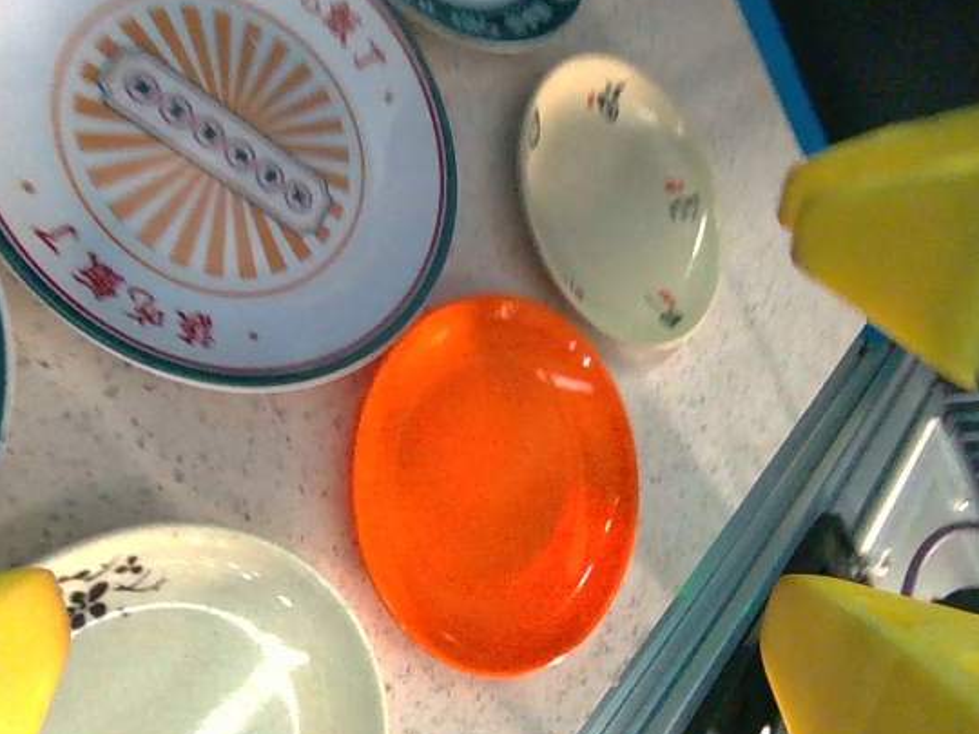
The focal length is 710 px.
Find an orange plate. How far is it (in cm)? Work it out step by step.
Pixel: (494, 482)
Edges: (494, 296), (494, 676)
Size in pixels = 676 − 296 = 380 px
Physical size ≈ 14.9 cm
Depth = focal length × physical size / size in pixels = 710 × 14.9 / 380 = 27.8 cm
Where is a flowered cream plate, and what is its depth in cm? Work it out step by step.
Pixel: (620, 198)
Edges: (595, 53), (644, 350)
Size in pixels = √((644 − 595)² + (350 − 53)²) = 301 px
Physical size ≈ 15.2 cm
Depth = focal length × physical size / size in pixels = 710 × 15.2 / 301 = 35.9 cm
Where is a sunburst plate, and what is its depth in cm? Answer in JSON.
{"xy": [205, 144], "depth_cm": 24.4}
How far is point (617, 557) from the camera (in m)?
0.31
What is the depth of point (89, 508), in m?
0.21
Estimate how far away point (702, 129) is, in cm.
43.2
